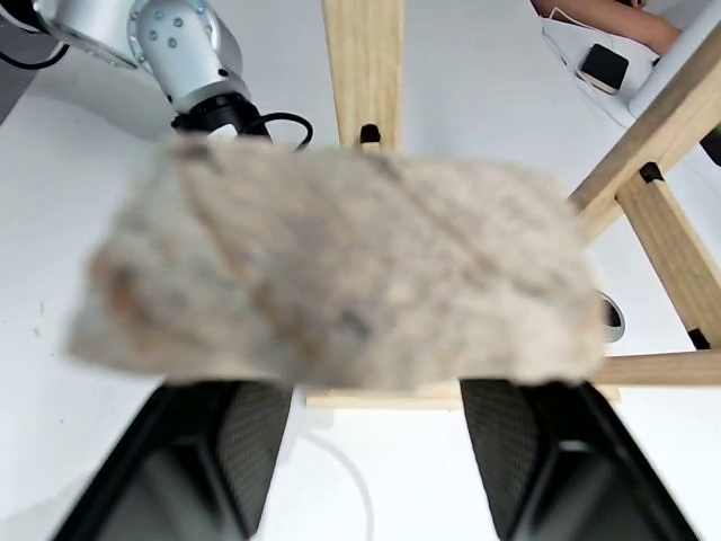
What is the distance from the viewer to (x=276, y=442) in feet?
0.273

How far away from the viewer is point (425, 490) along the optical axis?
0.224 m

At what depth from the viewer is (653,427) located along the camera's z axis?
0.892 feet

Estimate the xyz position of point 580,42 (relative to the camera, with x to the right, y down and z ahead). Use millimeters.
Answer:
(372, -423, 583)

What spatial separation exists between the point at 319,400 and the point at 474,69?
19.25 inches

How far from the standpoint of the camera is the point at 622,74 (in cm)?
54.0

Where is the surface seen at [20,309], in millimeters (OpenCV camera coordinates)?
(-240, 15, 237)

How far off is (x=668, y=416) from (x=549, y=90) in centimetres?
43.9

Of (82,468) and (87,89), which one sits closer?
(82,468)

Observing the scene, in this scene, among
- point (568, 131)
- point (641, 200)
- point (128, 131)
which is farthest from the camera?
point (568, 131)

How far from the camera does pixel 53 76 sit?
0.346m

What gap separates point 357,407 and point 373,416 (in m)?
0.013

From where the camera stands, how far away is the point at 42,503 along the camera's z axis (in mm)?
190

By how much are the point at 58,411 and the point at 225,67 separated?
25.0 centimetres

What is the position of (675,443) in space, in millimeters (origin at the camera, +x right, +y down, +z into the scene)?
(248, 123, 268)

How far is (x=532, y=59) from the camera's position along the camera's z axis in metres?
0.523

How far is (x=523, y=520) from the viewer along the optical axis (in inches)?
2.56

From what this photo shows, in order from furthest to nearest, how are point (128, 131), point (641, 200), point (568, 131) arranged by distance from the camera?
point (568, 131) → point (128, 131) → point (641, 200)

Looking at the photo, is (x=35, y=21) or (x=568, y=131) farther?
(x=568, y=131)

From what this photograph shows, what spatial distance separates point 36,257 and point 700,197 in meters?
0.703

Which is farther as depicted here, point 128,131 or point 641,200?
point 128,131

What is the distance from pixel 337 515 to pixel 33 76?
0.498 m

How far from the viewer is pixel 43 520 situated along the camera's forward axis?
0.186m
